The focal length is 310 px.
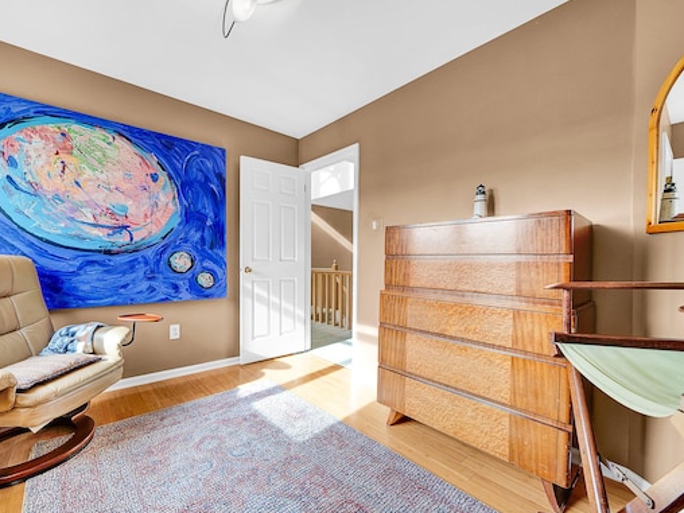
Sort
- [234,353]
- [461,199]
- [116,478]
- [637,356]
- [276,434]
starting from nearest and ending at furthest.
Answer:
[637,356]
[116,478]
[276,434]
[461,199]
[234,353]

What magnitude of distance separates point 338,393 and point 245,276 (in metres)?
1.36

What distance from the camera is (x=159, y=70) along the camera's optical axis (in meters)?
2.15

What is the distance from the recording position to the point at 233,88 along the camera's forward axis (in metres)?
2.42

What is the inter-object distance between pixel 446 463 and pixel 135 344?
2316 mm

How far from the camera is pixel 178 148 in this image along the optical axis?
2.49m

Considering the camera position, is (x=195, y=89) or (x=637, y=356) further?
(x=195, y=89)

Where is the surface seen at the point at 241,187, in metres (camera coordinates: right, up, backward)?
(-0.99, 0.65, -2.84)

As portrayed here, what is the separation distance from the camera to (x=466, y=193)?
217 cm

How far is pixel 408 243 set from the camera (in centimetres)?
185

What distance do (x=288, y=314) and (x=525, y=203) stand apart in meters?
2.27

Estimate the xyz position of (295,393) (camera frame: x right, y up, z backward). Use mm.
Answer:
(-374, -1041, -2263)

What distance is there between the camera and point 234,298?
2.90 m

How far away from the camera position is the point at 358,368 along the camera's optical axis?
274 cm

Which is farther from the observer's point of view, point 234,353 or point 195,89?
point 234,353

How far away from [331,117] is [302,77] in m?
0.72

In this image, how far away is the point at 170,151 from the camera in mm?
2437

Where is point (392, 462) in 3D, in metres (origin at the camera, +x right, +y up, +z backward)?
(0.24, -1.04, -1.55)

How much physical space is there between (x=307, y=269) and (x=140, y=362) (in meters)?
1.78

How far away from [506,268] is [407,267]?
1.71 ft

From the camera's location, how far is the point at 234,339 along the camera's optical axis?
2.89 m

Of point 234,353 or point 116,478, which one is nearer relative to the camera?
point 116,478

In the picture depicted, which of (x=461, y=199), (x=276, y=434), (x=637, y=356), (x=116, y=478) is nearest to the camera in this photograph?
(x=637, y=356)
